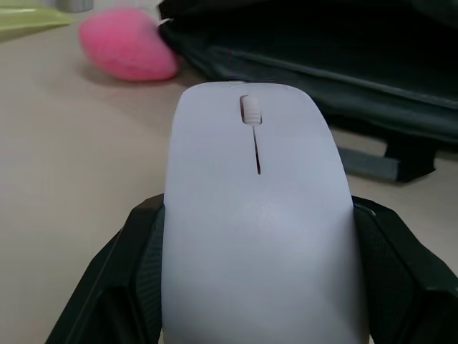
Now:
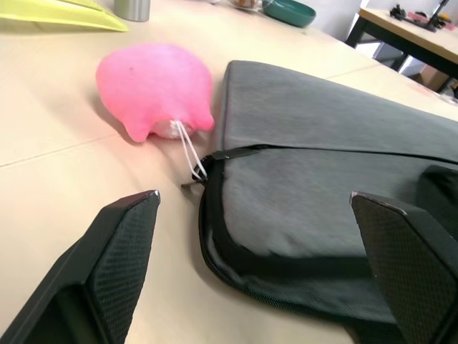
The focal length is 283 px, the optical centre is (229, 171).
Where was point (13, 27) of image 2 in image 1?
out of view
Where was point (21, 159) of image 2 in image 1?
out of view
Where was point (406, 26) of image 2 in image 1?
out of view
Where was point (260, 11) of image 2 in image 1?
out of view
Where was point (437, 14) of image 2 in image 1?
out of view
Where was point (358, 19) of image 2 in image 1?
out of view
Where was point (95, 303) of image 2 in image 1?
on the gripper
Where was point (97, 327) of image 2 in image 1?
on the gripper
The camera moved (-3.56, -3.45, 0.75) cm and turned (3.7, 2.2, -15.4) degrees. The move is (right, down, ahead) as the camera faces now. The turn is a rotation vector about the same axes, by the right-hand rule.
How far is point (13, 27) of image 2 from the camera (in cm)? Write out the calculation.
Same point in image 1: out of view, so can't triangulate
Depth by eye ≈ 34.3 cm
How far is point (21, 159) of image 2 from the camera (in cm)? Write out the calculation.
Same point in image 1: out of view, so can't triangulate
Depth by eye ≈ 19.7 cm
